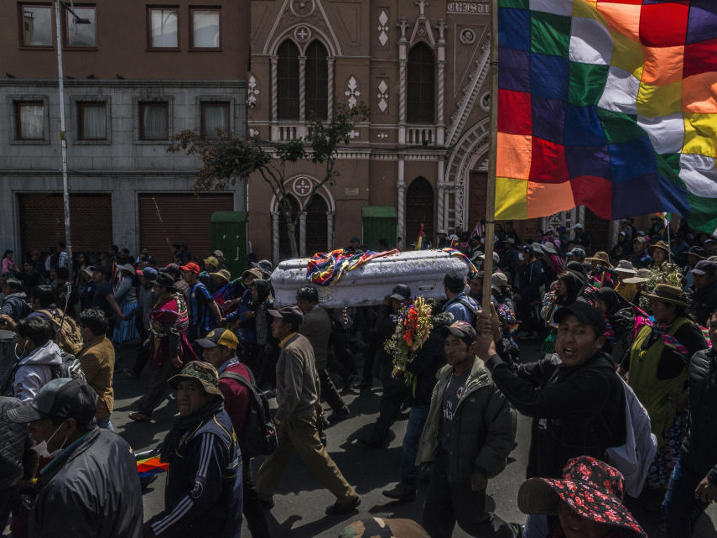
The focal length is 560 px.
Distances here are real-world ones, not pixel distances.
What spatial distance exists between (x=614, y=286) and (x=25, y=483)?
774 cm

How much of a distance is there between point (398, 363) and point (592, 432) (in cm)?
251

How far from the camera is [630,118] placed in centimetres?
427

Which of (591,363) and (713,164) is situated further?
(713,164)

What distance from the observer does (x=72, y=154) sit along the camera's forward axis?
19946mm

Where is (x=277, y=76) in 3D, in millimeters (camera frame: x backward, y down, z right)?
(-18919, -6514, -2728)

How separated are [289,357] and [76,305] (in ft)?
41.9

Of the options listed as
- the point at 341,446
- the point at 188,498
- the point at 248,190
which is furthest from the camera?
the point at 248,190

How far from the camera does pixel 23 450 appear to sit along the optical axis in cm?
362

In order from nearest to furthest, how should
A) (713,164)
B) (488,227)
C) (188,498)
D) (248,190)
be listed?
(188,498)
(488,227)
(713,164)
(248,190)

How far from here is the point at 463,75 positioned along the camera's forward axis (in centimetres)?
1946

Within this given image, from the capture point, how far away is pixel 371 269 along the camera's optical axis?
285 inches

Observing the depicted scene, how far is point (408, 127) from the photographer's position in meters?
19.5

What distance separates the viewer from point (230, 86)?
65.2 feet

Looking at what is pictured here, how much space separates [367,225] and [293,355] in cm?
1425

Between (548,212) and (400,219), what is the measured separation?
15690 mm

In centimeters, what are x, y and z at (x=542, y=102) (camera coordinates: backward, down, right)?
(-413, -123, 137)

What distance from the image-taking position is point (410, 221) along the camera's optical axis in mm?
20154

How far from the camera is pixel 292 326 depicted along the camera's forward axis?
194 inches

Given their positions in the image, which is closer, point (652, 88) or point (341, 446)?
point (652, 88)

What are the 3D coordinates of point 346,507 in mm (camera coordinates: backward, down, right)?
(-4911, 2100, -103)

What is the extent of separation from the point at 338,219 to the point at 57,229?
10.5 meters

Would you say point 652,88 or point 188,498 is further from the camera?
point 652,88
